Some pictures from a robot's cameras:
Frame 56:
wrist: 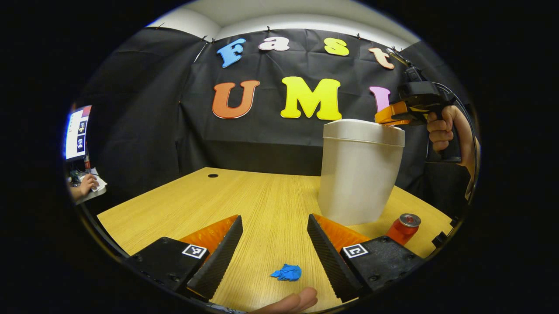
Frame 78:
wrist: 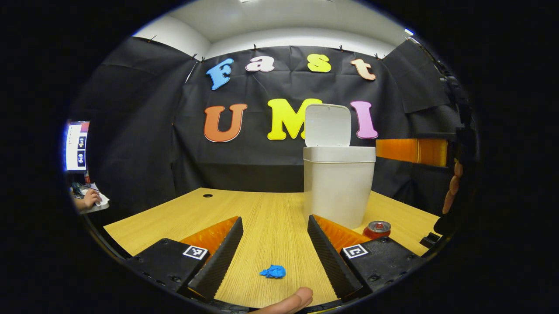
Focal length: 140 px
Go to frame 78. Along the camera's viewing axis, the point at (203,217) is 15 in out.
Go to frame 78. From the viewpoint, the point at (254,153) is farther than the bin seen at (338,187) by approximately 18 in.
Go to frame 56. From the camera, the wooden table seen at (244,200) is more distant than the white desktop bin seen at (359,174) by 6 in.
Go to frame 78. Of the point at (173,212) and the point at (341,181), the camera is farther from the point at (173,212).
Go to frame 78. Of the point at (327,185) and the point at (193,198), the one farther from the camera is the point at (193,198).
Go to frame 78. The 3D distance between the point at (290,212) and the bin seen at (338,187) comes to 10 in.
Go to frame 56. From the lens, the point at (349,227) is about 10 in away.
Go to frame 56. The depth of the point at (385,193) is 10 in.
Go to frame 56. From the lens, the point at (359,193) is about 10 in away.
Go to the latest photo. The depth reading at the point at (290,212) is 19 in.
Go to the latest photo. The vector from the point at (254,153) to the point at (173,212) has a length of 21 in.
